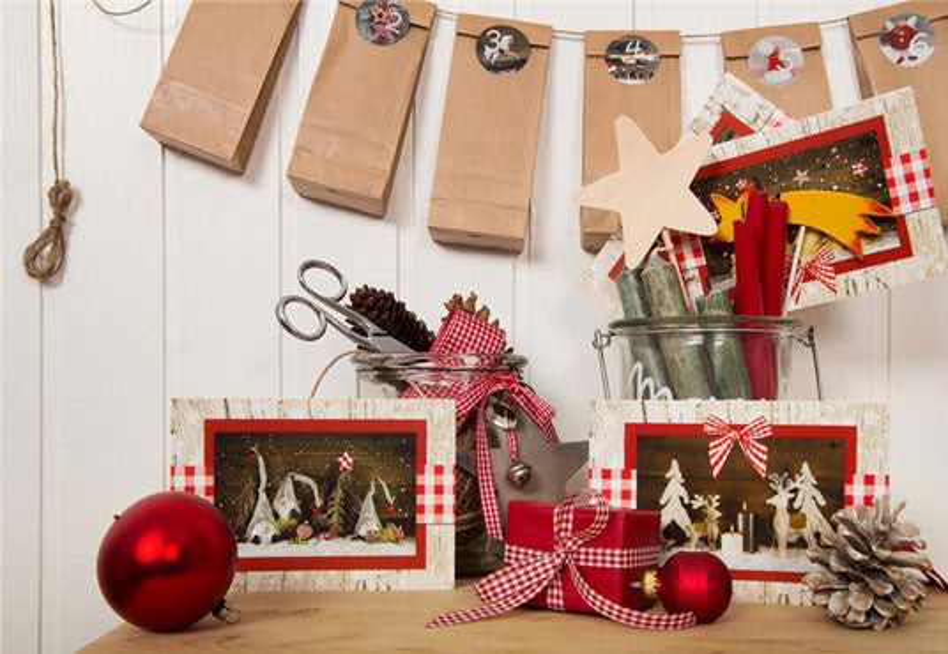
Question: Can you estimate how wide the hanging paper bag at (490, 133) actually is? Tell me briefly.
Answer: About 6.9 cm, judging by the image.

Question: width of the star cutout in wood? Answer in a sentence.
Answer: I'd say 9.2 cm.

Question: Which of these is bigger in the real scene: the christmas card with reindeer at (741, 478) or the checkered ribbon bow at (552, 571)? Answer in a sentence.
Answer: The christmas card with reindeer comes out bigger.

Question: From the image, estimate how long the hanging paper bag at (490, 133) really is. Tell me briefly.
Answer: 16.1 cm.

